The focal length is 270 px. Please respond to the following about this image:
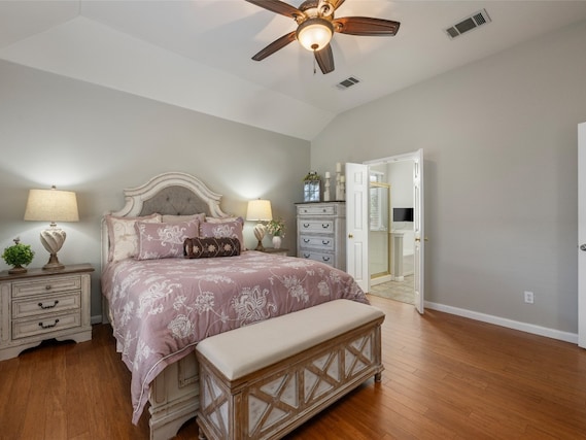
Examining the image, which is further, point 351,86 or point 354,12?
point 351,86

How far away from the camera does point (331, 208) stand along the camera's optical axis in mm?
4367

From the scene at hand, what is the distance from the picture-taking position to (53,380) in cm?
200

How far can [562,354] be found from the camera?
2.46m

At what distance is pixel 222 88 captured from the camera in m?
3.80

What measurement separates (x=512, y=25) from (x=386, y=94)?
162cm

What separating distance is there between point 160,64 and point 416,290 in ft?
13.9

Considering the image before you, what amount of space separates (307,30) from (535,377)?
3.09 metres

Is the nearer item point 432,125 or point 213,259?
point 213,259

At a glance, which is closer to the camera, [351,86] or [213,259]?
[213,259]

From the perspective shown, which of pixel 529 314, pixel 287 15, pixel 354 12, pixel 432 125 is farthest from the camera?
pixel 432 125

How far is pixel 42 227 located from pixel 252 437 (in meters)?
3.00

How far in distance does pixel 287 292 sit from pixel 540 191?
2.88 m

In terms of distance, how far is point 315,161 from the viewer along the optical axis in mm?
5447

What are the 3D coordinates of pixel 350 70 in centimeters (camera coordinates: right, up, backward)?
(73, 191, -353)

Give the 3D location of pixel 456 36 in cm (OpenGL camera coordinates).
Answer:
(170, 191, -289)

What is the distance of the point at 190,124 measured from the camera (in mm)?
3879

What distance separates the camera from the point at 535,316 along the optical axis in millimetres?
2940

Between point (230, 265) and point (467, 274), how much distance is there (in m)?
2.89

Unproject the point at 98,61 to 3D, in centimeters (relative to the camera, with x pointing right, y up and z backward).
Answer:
(-212, 172, -295)

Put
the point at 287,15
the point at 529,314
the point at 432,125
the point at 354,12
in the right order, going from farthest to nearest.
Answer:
the point at 432,125 → the point at 529,314 → the point at 354,12 → the point at 287,15

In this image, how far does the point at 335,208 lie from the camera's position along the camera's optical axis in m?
4.32

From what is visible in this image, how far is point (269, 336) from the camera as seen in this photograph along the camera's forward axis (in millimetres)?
1558
